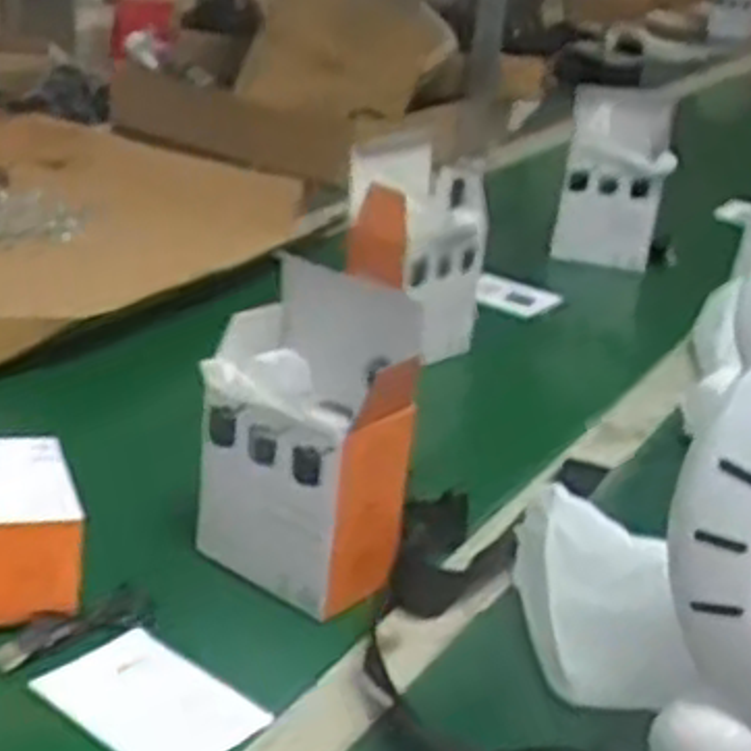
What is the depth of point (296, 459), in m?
0.67
